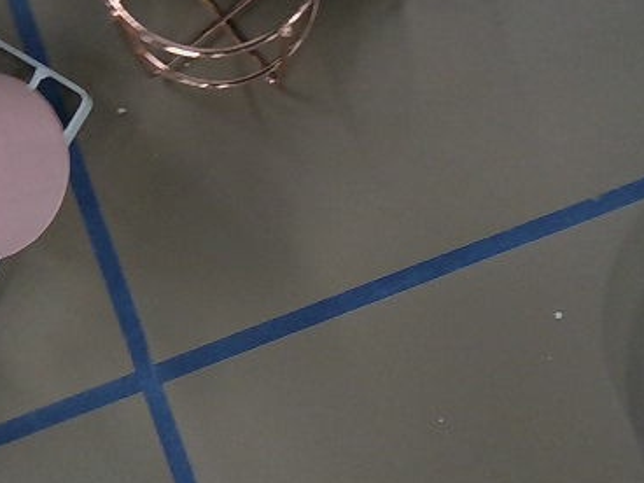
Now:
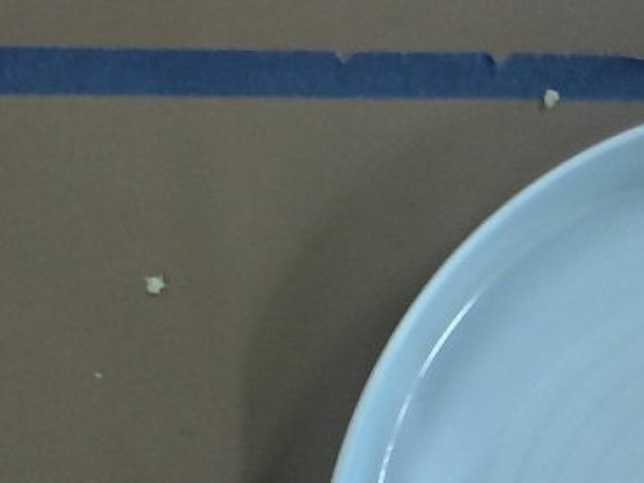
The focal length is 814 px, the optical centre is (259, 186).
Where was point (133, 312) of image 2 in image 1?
[556, 327]
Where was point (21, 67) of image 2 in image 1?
[479, 250]
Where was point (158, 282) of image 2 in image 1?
[561, 313]
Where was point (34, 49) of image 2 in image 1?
[481, 242]
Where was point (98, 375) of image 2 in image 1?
[553, 356]
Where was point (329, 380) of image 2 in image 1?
[641, 326]
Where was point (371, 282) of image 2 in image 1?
[642, 283]
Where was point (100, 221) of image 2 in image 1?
[531, 297]
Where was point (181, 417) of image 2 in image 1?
[590, 361]
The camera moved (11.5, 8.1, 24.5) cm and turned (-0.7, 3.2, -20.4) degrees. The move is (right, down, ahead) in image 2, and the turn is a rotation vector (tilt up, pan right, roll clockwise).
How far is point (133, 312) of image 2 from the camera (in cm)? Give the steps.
Match in image 1: (556, 327)
Lens distortion: small
Without the rotation = (556, 327) rotated by (0.7, -3.2, 20.4) degrees = (441, 400)
Shift in x = 441 - 133 = 308 px
Pixels from centre = 441 - 259 = 182 px
Depth = (focal length · move right - pixels from centre · move ahead) / shift = (814 · 11.5 - 182 · 24.5) / 308 = (9361 - 4459) / 308 = 4902 / 308 = 15.9 cm
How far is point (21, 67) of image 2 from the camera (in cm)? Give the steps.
Match in image 1: (479, 250)
Lens distortion: small
Without the rotation = (479, 250) rotated by (0.7, -3.2, 20.4) degrees = (398, 303)
Shift in x = 398 - 21 = 377 px
Pixels from centre = 398 - 259 = 139 px
Depth = (focal length · move right - pixels from centre · move ahead) / shift = (814 · 11.5 - 139 · 24.5) / 377 = (9361 - 3405.5) / 377 = 5955.5 / 377 = 15.8 cm
